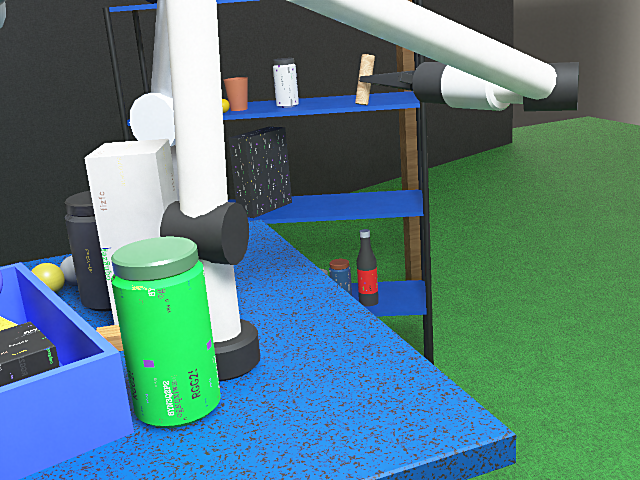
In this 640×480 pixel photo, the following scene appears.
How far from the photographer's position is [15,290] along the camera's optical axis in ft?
2.694

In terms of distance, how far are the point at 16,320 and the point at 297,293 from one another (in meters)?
0.319

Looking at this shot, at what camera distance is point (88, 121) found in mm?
3487

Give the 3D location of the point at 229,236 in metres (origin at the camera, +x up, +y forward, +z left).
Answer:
(0.003, 0.653, 0.080)

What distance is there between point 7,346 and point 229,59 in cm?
347.8

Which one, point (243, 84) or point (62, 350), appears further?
point (243, 84)

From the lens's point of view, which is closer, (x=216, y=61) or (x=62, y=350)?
(x=216, y=61)

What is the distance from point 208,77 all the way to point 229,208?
0.114 metres

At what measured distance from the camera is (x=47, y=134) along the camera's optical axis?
11.064 ft

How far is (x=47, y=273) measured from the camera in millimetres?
904

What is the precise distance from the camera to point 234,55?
12.931 feet

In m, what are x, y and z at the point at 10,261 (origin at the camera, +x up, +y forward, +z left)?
(-0.099, 3.375, 1.418)

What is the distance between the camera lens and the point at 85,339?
636mm

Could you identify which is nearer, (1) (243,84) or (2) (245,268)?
(2) (245,268)

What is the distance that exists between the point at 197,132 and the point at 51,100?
2.988 m

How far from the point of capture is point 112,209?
0.752 meters

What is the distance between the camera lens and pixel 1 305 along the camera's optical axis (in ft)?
2.677

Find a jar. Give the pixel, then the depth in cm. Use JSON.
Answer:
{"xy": [165, 331], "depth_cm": 58.4}
